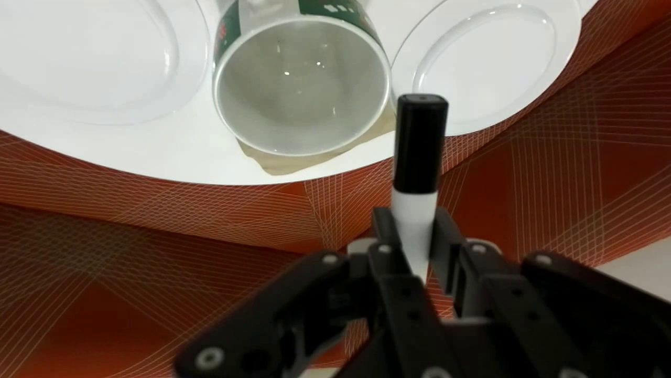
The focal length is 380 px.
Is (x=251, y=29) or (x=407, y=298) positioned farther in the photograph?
(x=251, y=29)

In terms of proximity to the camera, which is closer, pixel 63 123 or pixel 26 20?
pixel 26 20

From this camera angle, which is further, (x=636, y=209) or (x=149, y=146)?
(x=636, y=209)

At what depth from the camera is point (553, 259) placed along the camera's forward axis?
0.392 ft

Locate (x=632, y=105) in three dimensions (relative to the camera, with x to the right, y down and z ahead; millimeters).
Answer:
(623, -179, 814)

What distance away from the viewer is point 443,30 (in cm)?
34.6

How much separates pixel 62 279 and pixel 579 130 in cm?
122.5

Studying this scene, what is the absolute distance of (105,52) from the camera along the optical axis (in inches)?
11.63

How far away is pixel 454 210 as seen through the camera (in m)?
1.064

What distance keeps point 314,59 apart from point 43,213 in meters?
0.901

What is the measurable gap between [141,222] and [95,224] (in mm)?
104

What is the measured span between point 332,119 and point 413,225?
0.184 meters

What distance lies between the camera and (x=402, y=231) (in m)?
0.157

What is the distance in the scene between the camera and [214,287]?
109.8cm

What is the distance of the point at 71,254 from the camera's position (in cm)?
90.7

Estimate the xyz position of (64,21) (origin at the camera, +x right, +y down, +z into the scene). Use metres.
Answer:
(-0.192, -0.119, 0.271)

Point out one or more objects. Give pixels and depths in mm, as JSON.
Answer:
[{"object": "cup", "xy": [302, 86], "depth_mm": 334}]

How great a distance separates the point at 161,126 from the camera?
379mm
